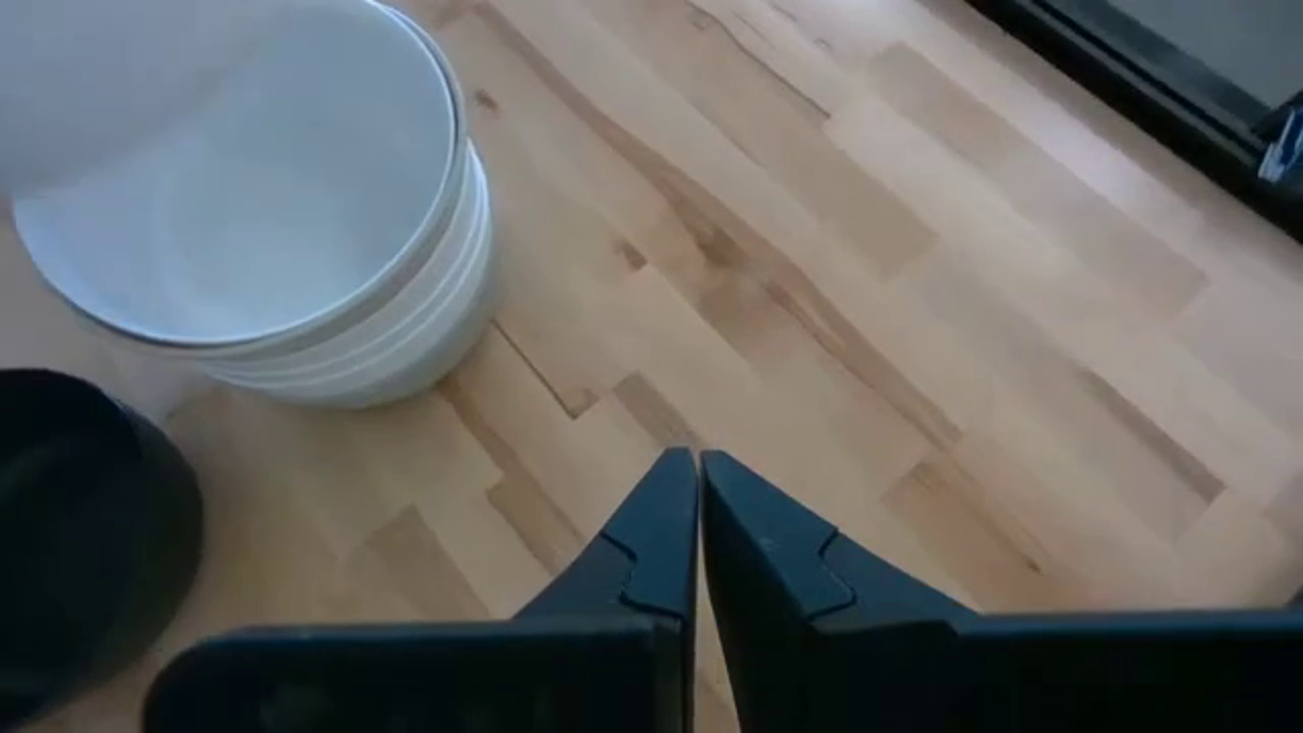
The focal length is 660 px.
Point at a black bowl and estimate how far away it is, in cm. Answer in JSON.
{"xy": [102, 510], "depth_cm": 34.2}
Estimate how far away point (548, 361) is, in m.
0.357
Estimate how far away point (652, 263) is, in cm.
37.3
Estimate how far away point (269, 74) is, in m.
0.285
